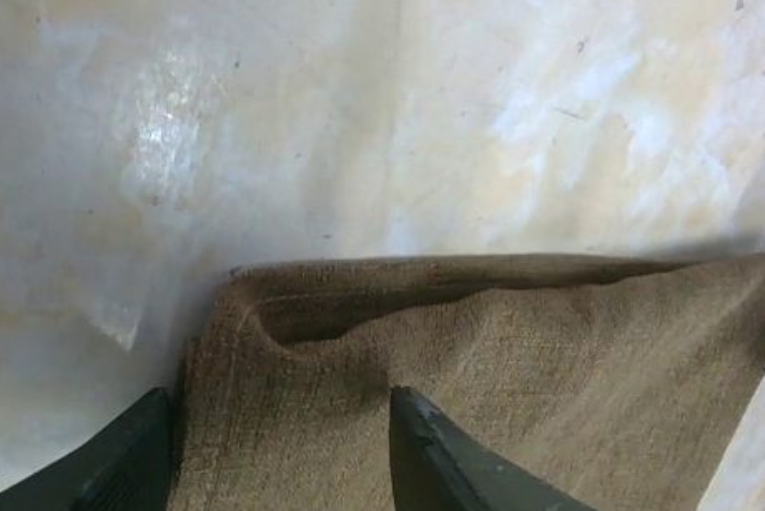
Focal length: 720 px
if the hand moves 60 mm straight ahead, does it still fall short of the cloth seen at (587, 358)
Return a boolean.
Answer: false
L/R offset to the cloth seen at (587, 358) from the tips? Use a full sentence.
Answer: Measured sideways from the fingers, the position of the cloth seen at (587, 358) is 88 mm to the right.
